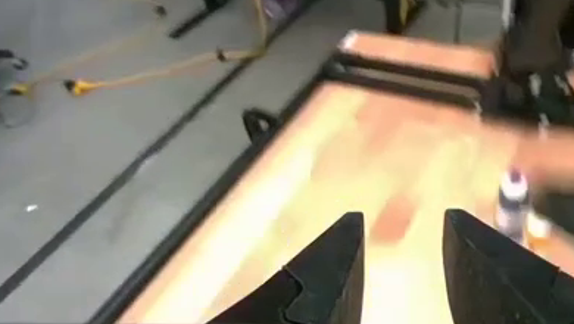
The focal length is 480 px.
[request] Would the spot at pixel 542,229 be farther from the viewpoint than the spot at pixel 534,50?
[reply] nope
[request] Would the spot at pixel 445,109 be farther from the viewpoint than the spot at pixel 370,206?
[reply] yep
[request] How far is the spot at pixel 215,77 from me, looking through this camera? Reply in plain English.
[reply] About 2.746 metres from the camera.
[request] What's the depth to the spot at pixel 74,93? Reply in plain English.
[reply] The spot at pixel 74,93 sits about 2.969 metres away.
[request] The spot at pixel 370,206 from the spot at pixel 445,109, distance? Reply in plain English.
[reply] I'd say 0.241 metres.
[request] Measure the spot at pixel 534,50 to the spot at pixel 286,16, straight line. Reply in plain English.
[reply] ~2.629 metres
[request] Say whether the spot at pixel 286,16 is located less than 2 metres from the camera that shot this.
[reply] nope
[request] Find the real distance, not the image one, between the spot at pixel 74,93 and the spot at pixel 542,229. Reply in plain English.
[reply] 2.939 metres or so.
